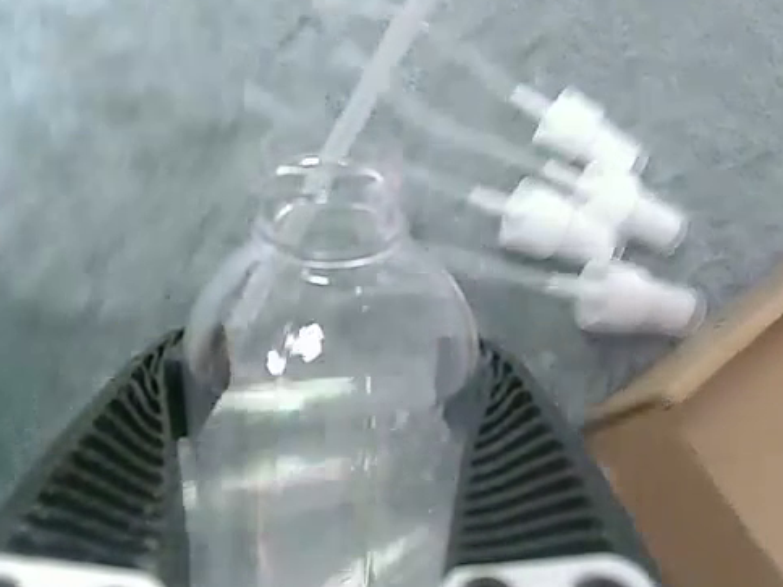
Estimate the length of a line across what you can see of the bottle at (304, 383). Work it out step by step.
Physical size ≈ 4.5 cm
Edge pixels: (188, 383), (469, 383)
Size in pixels = 469 - 188 = 281 px
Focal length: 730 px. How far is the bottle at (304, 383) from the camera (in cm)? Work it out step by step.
Depth = focal length · physical size / size in pixels = 730 · 4.5 / 281 = 11.7 cm
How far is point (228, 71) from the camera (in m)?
0.26
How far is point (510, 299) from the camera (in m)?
0.25
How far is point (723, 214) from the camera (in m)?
0.29
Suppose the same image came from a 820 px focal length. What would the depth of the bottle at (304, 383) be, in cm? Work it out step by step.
Depth = focal length · physical size / size in pixels = 820 · 4.5 / 281 = 13.1 cm
